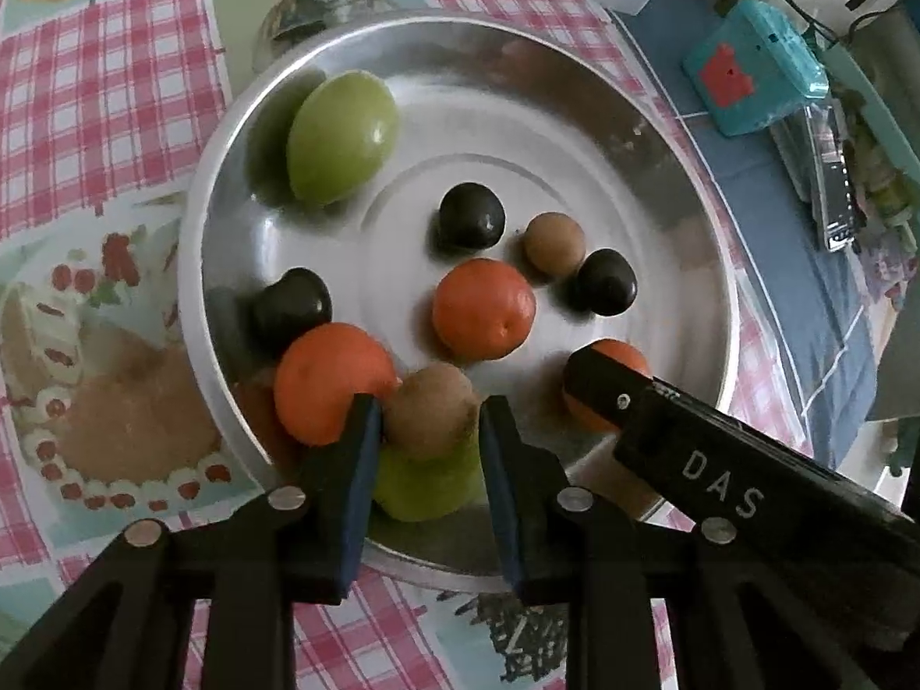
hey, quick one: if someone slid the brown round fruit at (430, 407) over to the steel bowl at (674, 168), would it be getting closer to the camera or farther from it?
Farther.
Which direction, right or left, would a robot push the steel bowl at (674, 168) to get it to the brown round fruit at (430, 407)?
Left.
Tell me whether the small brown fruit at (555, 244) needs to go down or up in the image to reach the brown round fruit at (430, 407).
Down.
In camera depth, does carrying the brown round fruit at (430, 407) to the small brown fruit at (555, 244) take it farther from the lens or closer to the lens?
Farther.
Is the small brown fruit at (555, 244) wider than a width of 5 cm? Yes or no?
No.
